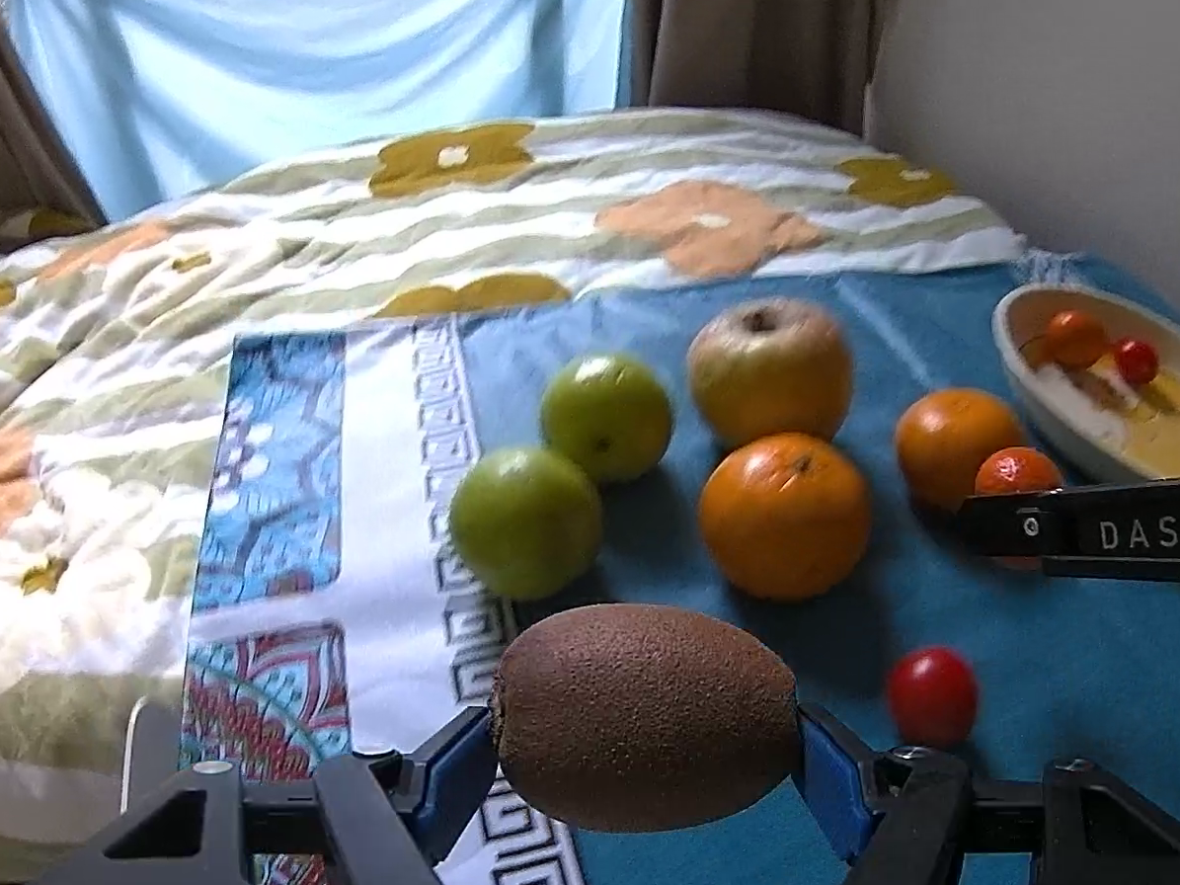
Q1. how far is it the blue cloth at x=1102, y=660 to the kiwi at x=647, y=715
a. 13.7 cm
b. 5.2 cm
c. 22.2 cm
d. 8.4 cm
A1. c.

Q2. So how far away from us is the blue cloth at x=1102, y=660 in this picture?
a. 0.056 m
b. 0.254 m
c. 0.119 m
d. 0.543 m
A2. b.

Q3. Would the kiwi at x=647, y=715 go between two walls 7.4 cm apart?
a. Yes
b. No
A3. a.

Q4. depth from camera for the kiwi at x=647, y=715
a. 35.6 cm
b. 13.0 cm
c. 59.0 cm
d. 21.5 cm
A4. b.

